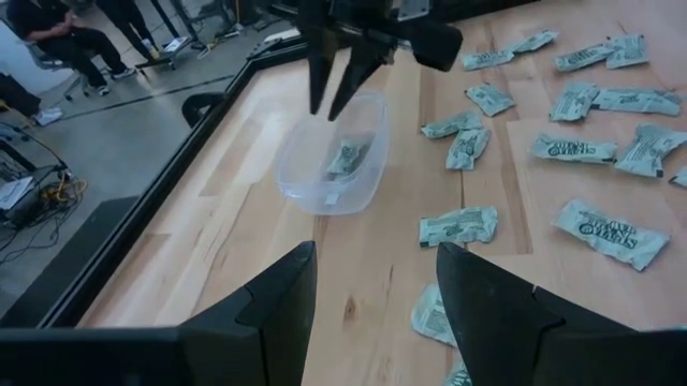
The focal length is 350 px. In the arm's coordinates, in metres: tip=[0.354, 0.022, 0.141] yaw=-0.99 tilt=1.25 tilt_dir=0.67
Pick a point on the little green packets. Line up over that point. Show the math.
Little green packets: at (596, 227)
Spot straight below the gripper: below the picture
Offset right in the picture ≈ 0.131 m
Offset up in the picture ≈ 0.094 m
Picture right, in the arm's axes = (cos(yaw), sin(yaw)) = (cos(-0.99), sin(-0.99)) = (0.549, -0.836)
Picture up, in the arm's axes = (-sin(yaw), cos(yaw)) = (0.836, 0.549)
Move = offset right × picture right + offset up × picture up = 0.131 × (0.549, -0.836) + 0.094 × (0.836, 0.549) = (0.151, -0.058) m
Goal = tip + move = (0.354, 0.022) + (0.151, -0.058) = (0.505, -0.036) m
Distance to move = √(0.151² + (-0.058)²) = 0.162 m
Already lined up (within 0.02 m)? 0.162 ≥ 0.02, so no
